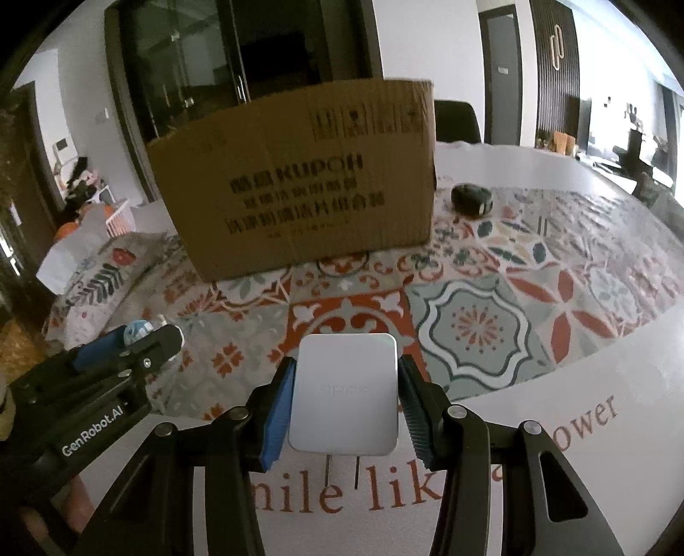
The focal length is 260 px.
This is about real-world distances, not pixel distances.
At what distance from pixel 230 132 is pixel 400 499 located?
251 mm

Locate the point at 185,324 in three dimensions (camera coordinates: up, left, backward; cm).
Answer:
(-2.8, 14.9, -21.0)

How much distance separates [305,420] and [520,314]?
17.3 centimetres

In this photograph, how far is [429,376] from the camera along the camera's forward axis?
0.152m

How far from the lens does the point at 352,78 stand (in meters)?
1.162

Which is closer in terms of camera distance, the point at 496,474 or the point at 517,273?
the point at 496,474

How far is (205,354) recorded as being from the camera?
184 millimetres

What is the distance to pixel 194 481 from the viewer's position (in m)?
0.112

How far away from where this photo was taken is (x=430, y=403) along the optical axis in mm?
79

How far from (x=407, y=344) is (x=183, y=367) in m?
0.174

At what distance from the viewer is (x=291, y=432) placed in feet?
0.299

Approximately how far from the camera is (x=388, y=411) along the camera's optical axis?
93 mm

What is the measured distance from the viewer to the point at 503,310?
17.7 centimetres

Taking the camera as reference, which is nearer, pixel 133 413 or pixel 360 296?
pixel 133 413

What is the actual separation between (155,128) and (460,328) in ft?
6.263

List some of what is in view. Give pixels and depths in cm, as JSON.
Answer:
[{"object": "white charger", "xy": [345, 400], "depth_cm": 9.7}]

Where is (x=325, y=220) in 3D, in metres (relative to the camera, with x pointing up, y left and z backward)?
(0.061, 0.018, -0.213)

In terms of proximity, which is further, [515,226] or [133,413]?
[515,226]
